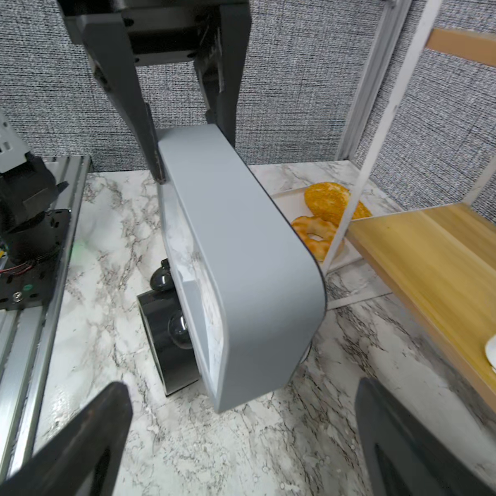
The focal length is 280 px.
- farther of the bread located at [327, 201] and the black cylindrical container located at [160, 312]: The bread.
